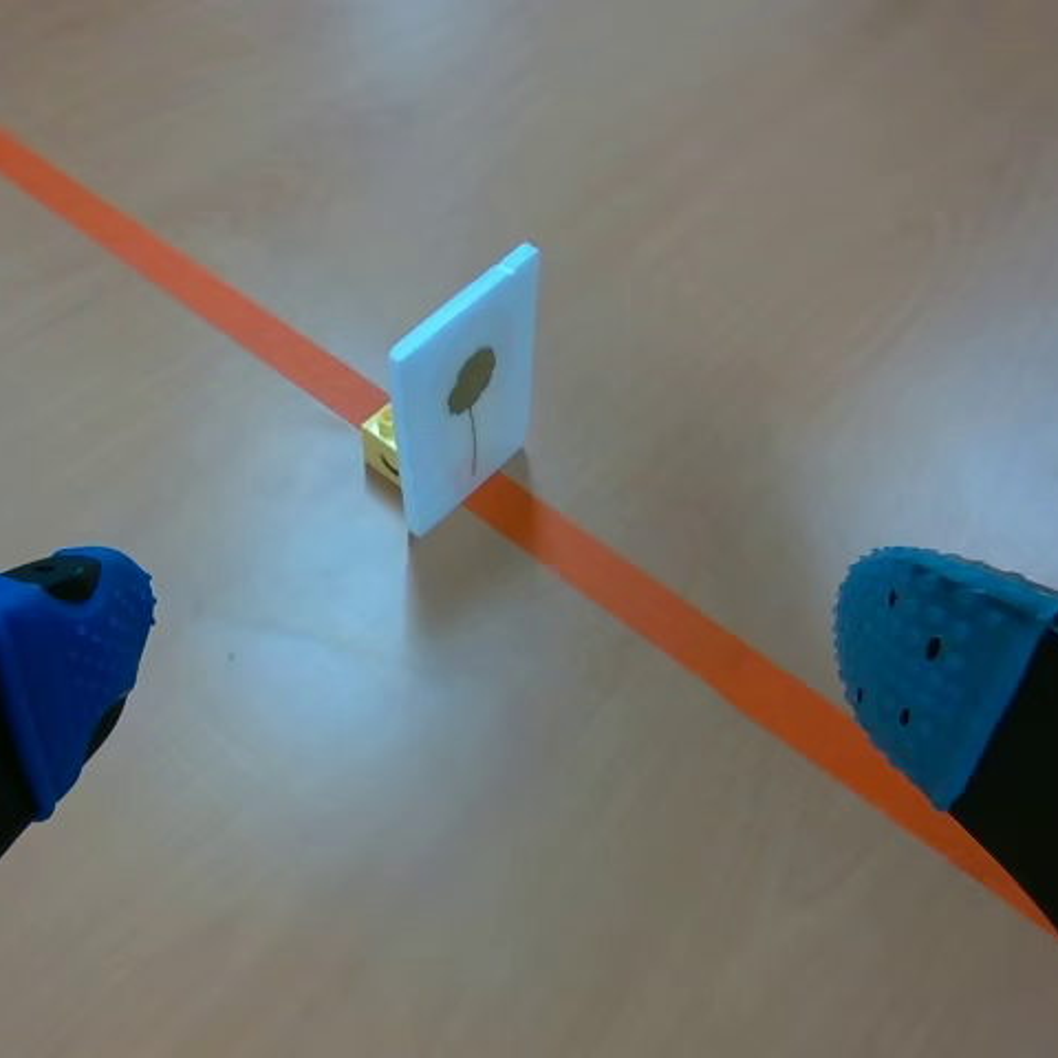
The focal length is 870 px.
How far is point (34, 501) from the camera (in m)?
0.292
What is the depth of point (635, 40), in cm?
43.9
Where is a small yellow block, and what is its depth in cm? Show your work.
Location: (378, 461)
Edge pixels: (375, 412), (383, 475)
Size in the image = √((383 − 375)² + (475 − 412)²) = 64 px
Actual size ≈ 2.1 cm
Depth = focal length × actual size ÷ size in the image = 870 × 2.1 ÷ 64 = 28.5 cm
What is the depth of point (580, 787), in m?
0.244
